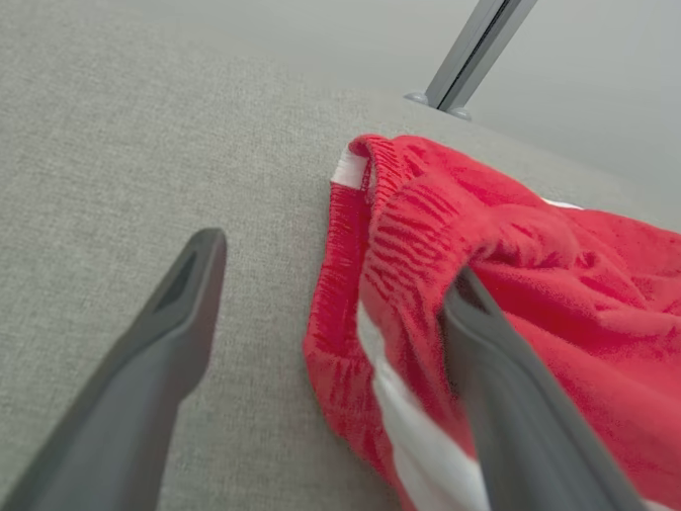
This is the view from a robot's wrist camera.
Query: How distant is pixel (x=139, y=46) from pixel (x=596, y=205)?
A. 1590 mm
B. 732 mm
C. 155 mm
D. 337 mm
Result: D.
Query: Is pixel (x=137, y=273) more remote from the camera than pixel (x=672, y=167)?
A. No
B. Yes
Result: A.
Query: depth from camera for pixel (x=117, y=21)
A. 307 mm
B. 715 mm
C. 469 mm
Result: A.
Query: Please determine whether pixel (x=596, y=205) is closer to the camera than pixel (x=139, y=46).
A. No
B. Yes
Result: A.
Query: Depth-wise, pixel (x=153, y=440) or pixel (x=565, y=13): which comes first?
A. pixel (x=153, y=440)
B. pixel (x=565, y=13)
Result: A.
